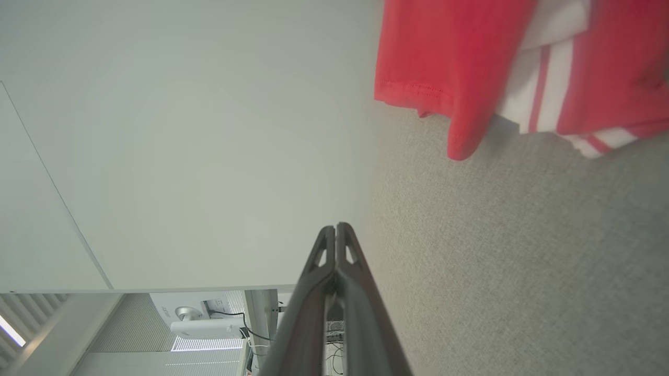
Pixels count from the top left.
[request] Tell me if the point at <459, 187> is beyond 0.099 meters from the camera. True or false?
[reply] true
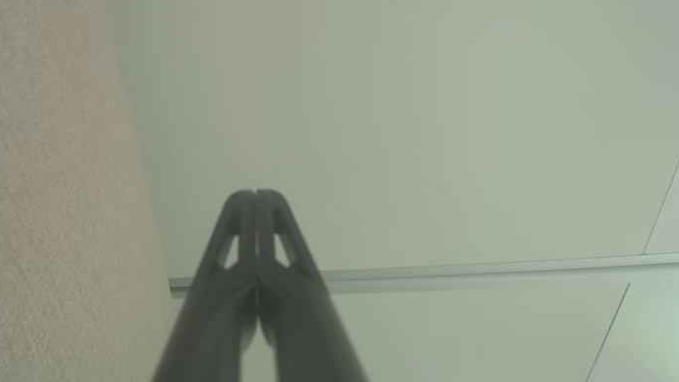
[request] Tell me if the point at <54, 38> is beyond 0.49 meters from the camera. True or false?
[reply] false
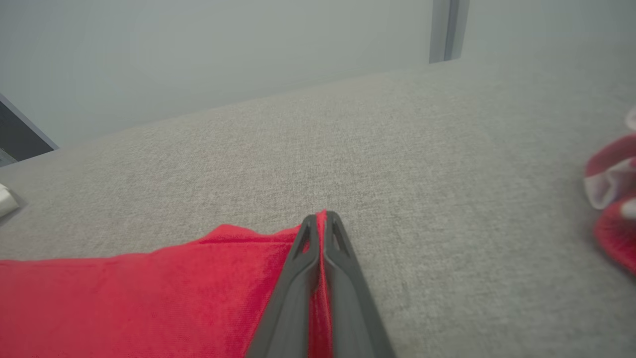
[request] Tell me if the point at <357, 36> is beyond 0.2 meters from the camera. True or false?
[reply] true
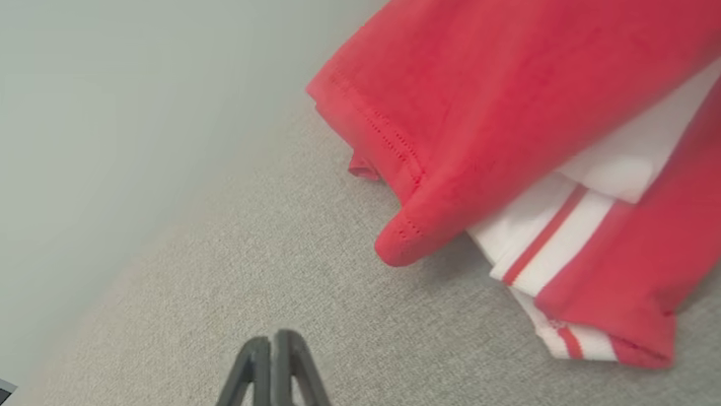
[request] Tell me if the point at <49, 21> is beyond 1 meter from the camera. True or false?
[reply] false
